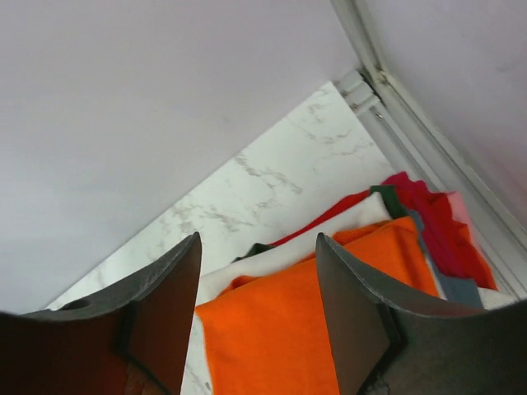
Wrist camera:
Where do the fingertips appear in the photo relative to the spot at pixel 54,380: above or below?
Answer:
Above.
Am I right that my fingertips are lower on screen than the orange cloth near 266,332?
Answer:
No.
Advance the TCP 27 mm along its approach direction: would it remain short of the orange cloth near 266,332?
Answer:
No.
